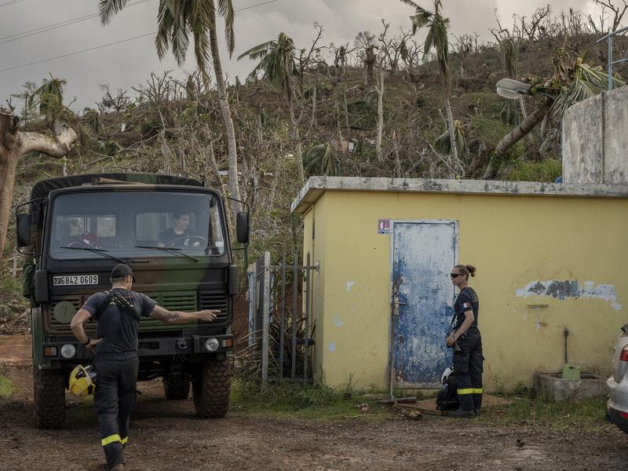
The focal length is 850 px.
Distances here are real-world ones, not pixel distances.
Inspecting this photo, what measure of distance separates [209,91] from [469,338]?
15.5m

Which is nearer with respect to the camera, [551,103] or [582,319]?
[582,319]

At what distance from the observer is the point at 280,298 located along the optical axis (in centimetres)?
1149

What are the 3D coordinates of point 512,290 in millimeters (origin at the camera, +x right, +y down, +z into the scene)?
(2627, 723, 11257)

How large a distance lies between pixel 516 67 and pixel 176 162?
30.4 m

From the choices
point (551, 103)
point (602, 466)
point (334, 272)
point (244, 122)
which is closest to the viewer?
point (602, 466)

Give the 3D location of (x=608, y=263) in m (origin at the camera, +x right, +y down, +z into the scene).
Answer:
(3.97, 0.37, 11.41)

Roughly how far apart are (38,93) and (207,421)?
72.3 ft

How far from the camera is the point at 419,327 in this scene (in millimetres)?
10998

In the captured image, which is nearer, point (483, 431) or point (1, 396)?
point (483, 431)

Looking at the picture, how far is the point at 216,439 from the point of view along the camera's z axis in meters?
8.29

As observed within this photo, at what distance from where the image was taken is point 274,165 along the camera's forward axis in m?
28.4

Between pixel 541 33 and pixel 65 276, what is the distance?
4781 cm

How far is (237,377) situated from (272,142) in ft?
52.4

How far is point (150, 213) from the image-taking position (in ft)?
30.2

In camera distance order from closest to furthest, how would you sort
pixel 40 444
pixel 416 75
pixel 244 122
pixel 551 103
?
pixel 40 444
pixel 551 103
pixel 244 122
pixel 416 75

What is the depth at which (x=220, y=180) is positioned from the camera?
24409 millimetres

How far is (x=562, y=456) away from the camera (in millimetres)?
7334

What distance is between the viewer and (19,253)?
979cm

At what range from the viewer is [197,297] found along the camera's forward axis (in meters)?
8.99

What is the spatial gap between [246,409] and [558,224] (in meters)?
4.78

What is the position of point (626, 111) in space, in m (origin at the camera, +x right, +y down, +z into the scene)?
(4.47, -1.77, 12.17)
